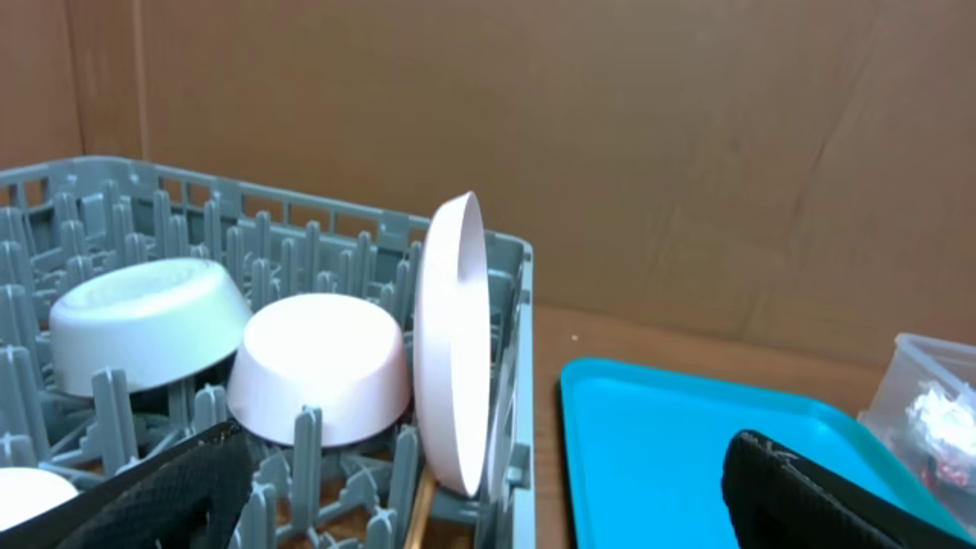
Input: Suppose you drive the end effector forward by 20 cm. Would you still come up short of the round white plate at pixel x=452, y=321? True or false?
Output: False
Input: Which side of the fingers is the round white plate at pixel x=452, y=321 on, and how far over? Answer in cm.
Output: Left 1.7 cm
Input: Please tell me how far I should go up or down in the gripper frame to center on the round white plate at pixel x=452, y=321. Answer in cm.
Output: Down 4.7 cm
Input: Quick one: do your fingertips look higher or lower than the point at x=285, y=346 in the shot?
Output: Lower
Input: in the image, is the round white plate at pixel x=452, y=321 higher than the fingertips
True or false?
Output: True
